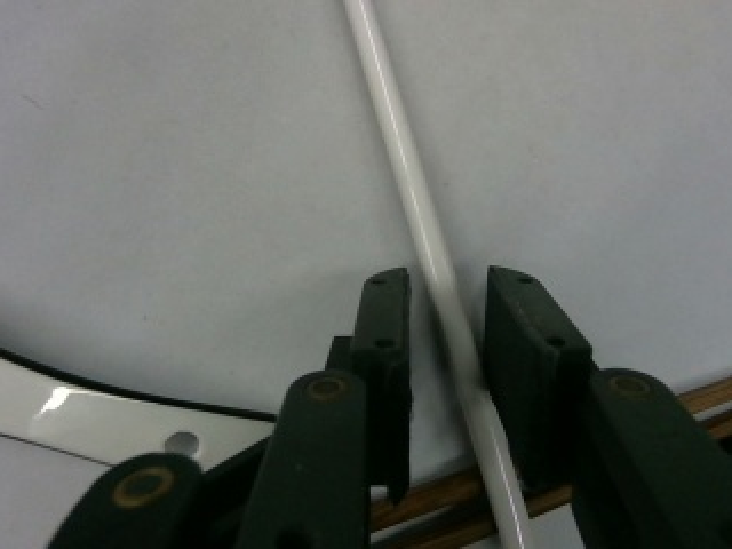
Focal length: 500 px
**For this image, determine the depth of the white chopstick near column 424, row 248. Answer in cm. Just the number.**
10.9

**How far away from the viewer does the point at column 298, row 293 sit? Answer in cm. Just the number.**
11.0

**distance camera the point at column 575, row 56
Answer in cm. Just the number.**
10.8

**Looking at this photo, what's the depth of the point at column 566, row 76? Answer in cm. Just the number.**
10.8

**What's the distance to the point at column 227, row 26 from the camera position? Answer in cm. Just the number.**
10.7

